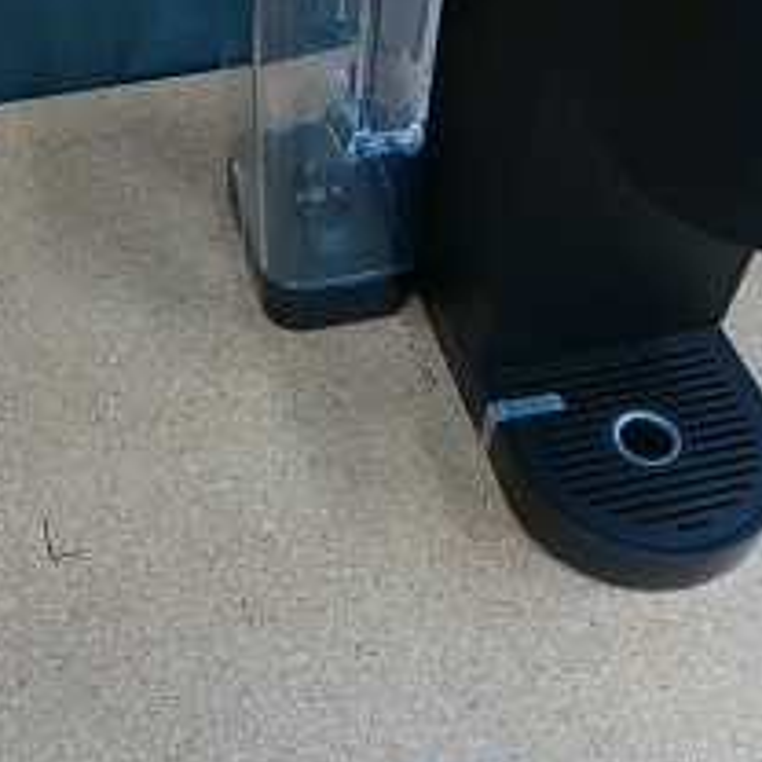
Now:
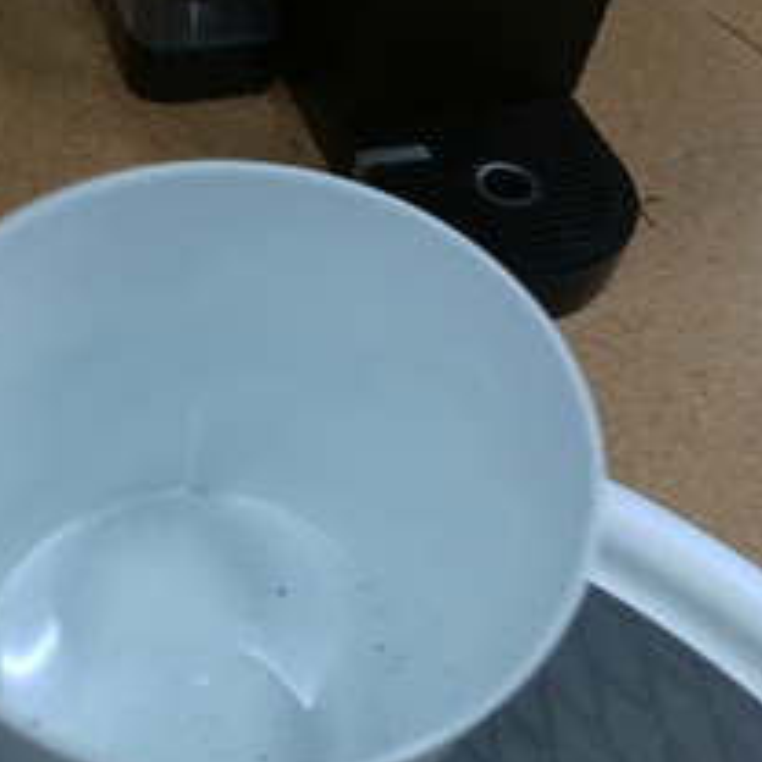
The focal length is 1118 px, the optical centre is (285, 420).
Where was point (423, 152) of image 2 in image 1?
[557, 401]
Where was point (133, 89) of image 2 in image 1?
[270, 316]
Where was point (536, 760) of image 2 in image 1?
out of view
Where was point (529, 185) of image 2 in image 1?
[670, 439]
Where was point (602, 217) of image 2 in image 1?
[749, 479]
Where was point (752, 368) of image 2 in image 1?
out of view
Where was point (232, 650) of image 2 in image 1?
out of view
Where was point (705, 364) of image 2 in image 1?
out of view
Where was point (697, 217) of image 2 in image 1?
out of view
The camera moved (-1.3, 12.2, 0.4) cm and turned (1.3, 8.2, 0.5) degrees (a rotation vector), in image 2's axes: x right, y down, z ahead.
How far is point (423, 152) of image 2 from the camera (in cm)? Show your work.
Match in image 1: (557, 401)
Lens distortion: small
Corrected for the turn = (557, 401) rotated by (-1.3, -8.2, -0.5) degrees = (392, 425)
Disparity in y = 425 - 152 = 273 px
Pixels from centre = 425 - 420 = 5 px
Depth = (focal length * move down - pixels from centre * move ahead) / disparity = (1118 * 12.2 - 5 * 0.4) / 273 = (13639.6 - 2) / 273 = 13637.6 / 273 = 50.0 cm
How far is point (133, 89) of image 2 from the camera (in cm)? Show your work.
Match in image 1: (270, 316)
Lens distortion: small
Corrected for the turn = (270, 316) rotated by (-1.3, -8.2, -0.5) degrees = (108, 341)
Disparity in y = 341 - 89 = 252 px
Pixels from centre = 341 - 420 = -79 px
Depth = (focal length * move down - pixels from centre * move ahead) / disparity = (1118 * 12.2 - (-79) * 0.4) / 252 = (13639.6 - (-31.6)) / 252 = 13671.2 / 252 = 54.3 cm
